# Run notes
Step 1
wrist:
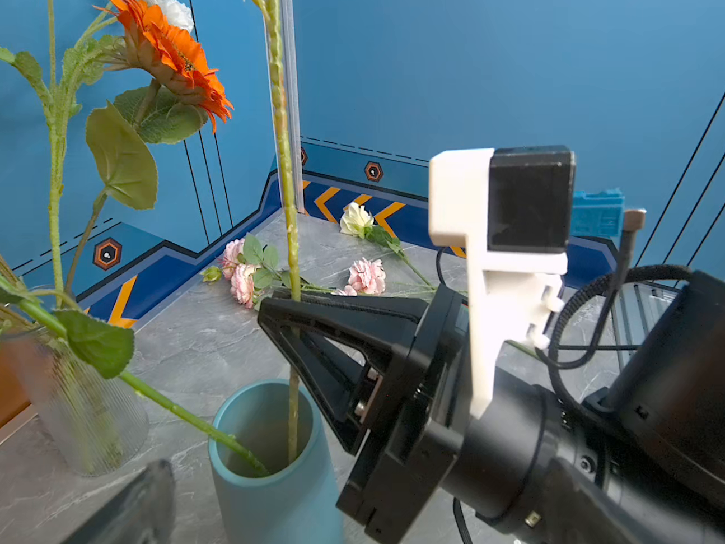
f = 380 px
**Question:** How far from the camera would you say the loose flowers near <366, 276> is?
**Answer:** 65.4cm

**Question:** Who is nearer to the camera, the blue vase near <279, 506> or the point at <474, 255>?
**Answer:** The point at <474, 255>

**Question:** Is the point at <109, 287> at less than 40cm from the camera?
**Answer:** No

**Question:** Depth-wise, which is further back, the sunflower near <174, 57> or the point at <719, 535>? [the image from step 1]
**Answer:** The sunflower near <174, 57>

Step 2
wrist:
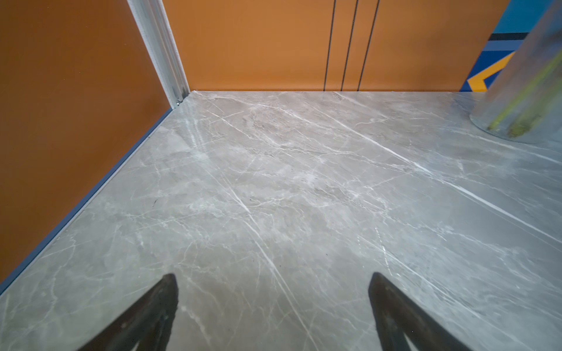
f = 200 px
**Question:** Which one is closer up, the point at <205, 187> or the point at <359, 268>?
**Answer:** The point at <359, 268>

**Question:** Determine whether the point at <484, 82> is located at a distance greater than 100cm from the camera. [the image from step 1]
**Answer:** No

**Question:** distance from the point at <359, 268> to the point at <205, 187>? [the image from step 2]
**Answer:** 17.9cm

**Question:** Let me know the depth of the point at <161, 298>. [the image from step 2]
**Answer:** 7.7cm

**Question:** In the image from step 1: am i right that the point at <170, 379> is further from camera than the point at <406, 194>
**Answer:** No

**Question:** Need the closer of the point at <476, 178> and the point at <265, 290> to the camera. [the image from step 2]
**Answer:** The point at <265, 290>

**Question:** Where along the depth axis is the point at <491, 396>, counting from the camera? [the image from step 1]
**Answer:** 14.2cm

